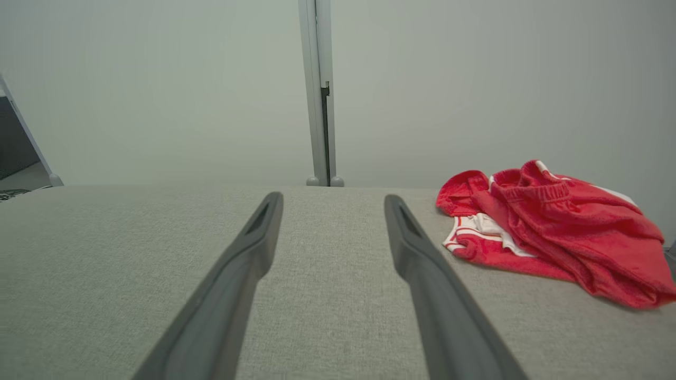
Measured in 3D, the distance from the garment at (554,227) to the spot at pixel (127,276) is 43.0 centimeters.
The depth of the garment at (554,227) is 24.2 centimeters.
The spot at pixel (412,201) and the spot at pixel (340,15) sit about 44.7 centimeters from each other.
